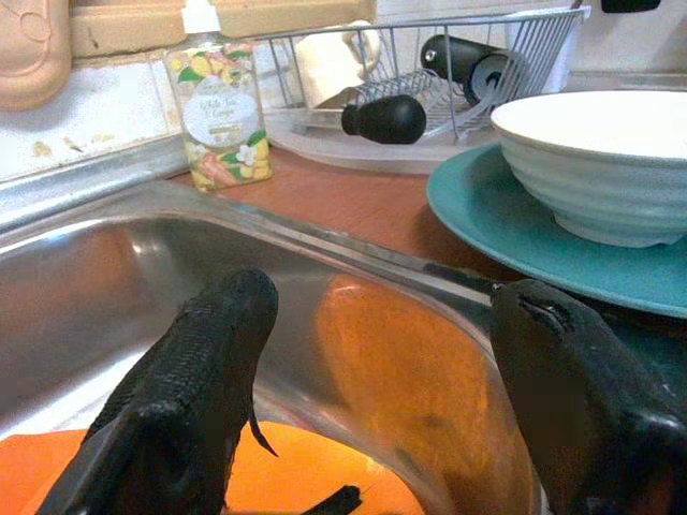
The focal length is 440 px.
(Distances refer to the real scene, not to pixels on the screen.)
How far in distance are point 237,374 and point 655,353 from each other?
0.175 meters

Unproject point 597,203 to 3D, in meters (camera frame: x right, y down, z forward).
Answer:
(0.120, -0.026, 0.203)

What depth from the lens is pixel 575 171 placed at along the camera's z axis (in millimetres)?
195

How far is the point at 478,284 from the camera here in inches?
8.92

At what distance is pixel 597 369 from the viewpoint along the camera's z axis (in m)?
0.064

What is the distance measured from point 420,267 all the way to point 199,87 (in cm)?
24.8

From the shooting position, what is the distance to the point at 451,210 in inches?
10.06

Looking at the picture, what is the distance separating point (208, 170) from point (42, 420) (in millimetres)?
240

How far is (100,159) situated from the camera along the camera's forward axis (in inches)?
16.50

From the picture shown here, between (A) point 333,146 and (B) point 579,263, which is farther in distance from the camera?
(A) point 333,146

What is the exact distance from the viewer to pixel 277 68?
53.1 centimetres

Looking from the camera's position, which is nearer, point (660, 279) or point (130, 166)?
point (660, 279)

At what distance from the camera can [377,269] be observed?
254 mm

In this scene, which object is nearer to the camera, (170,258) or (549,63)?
(170,258)

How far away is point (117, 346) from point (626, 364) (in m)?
0.388

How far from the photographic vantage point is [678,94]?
0.277 meters

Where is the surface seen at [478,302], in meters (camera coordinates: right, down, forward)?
(0.067, 0.022, 0.216)
